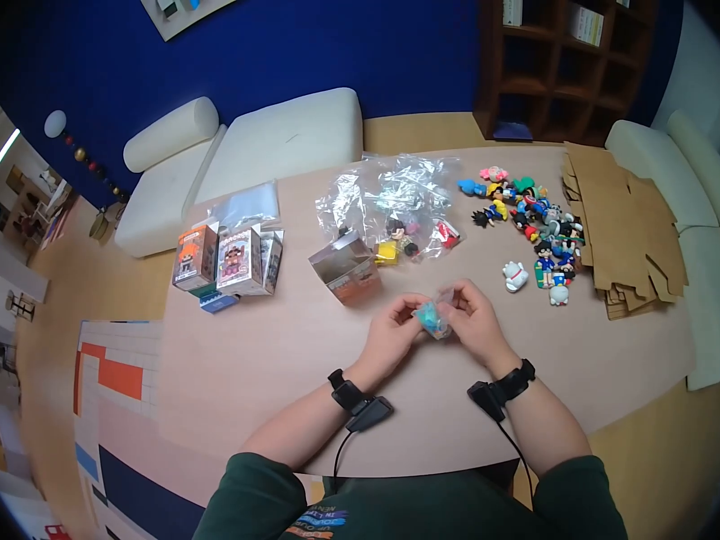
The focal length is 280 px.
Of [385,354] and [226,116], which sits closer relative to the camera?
[385,354]

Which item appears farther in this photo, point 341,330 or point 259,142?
point 259,142

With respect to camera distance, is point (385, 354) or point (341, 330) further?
point (341, 330)

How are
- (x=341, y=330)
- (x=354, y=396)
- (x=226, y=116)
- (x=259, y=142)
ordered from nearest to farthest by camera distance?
(x=354, y=396), (x=341, y=330), (x=259, y=142), (x=226, y=116)

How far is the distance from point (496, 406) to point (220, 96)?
248.1 centimetres

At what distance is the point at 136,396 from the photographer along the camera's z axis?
1.308m

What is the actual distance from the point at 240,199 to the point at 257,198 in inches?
2.22

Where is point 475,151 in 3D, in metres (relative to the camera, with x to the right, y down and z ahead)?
(0.292, -0.298, 0.609)

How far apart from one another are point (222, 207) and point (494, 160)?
0.698 metres

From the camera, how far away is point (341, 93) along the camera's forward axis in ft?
4.909

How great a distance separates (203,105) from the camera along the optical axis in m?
1.483

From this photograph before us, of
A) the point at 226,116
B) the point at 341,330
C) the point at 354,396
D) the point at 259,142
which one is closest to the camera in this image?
the point at 354,396

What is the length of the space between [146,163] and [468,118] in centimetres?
256.5

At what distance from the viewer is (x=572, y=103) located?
48.37 inches

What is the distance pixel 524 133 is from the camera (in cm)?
155.9

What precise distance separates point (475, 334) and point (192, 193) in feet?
5.898

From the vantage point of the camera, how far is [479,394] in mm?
345

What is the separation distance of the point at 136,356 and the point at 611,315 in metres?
2.381

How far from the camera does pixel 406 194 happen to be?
49.5cm

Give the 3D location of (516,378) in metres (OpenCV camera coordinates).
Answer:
(0.218, 0.151, 0.320)

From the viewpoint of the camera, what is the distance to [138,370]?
54.05 inches

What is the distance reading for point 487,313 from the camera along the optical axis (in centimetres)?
35.4

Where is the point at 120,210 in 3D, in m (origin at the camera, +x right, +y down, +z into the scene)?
(-3.048, -0.773, 2.472)
